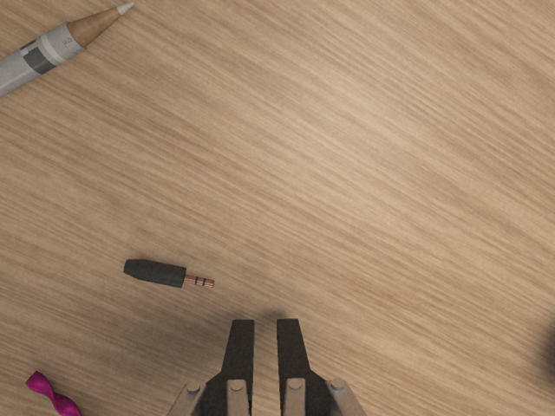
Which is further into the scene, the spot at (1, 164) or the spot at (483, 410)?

spot at (483, 410)

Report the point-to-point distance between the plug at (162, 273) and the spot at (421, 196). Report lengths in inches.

4.8

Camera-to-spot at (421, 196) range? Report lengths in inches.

6.9

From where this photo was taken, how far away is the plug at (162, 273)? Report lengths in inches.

6.7

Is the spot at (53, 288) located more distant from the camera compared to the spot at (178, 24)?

yes

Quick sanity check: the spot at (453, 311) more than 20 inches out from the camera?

no

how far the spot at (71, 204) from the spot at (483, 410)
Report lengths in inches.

9.3

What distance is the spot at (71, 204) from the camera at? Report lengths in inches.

6.6

